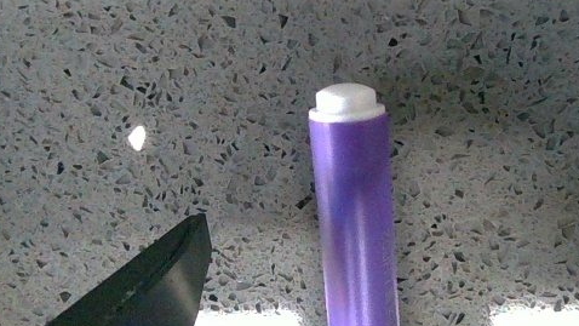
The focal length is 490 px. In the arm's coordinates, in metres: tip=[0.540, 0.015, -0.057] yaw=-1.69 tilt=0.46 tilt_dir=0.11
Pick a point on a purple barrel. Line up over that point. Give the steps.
Purple barrel: pixel (356, 259)
Where the gripper would land: (395, 235)
Error right in the picture ~ -0.008 m
Error up in the picture ~ -0.004 m
Picture right, in the arm's axes = (cos(yaw), sin(yaw)) = (cos(-1.69), sin(-1.69)) = (-0.119, -0.993)
Picture up, in the arm's axes = (-sin(yaw), cos(yaw)) = (0.993, -0.119)
Move = error right * picture right + error up * picture up = -0.008 * (-0.119, -0.993) + (-0.004) * (0.993, -0.119) = (-0.003, 0.008) m
New position = tip + move = (0.540, 0.015) + (-0.003, 0.008) = (0.537, 0.023) m
Length of the move = sqrt((-0.003)**2 + 0.008**2) = 0.009 m
Already lined up (within 0.02 m)? 0.009 < 0.02, so yes
